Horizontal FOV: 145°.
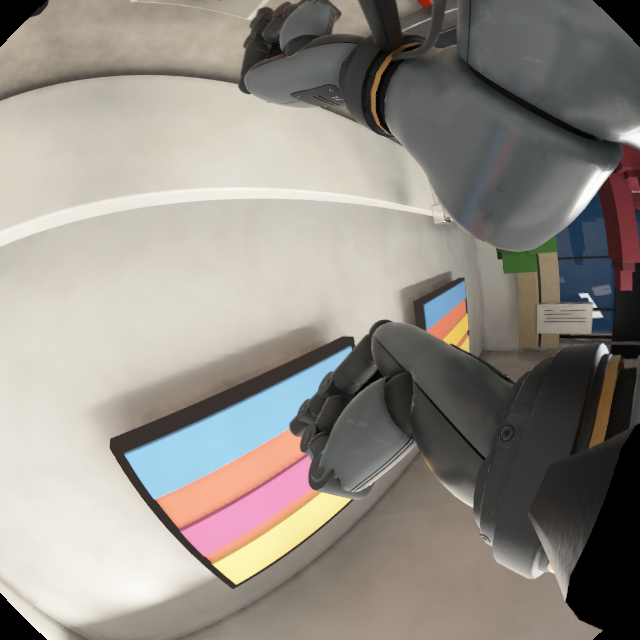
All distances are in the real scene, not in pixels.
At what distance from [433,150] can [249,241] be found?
868 mm

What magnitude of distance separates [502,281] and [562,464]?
13.021 feet

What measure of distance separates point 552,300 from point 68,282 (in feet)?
13.683

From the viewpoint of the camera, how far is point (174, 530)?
1.590ft

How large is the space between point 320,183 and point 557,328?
3.622m

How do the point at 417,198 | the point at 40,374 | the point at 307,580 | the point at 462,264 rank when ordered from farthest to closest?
the point at 462,264
the point at 307,580
the point at 417,198
the point at 40,374

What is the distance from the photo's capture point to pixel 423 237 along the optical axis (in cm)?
184.4

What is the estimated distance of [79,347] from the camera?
0.479m

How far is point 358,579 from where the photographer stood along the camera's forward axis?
0.872 metres

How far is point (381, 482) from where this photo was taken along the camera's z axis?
1485mm

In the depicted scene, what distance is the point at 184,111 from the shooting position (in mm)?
293

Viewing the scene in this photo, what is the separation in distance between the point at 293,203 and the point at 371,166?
1.419 ft

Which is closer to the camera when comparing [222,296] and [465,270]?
[222,296]

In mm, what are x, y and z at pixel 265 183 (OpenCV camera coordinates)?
(-102, -254, 418)

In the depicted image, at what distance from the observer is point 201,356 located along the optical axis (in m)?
0.746

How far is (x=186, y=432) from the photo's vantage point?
55.7cm

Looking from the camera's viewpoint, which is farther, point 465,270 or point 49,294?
point 465,270

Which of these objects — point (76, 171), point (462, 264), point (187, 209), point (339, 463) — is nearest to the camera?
point (339, 463)

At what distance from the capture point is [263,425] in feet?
2.357

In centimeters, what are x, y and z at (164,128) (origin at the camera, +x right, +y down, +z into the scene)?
(-25.7, -31.6, 27.7)

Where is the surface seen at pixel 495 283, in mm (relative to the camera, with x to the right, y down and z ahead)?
(2557, -532, 3052)

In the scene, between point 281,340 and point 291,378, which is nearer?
point 291,378

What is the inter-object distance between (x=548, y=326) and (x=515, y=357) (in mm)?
686
